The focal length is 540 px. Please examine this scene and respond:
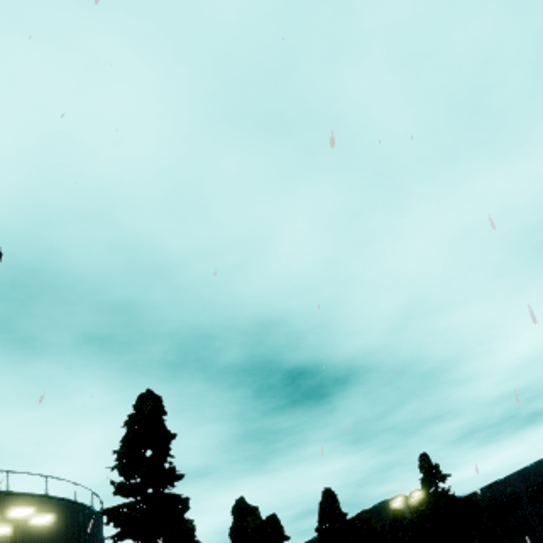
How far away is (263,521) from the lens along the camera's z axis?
46.3 metres

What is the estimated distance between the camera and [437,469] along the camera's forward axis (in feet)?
133

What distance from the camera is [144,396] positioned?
29.7m

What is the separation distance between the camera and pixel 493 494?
6049 centimetres

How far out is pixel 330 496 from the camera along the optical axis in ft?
153

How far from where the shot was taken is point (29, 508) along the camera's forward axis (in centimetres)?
1917

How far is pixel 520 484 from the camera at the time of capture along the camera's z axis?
190 ft
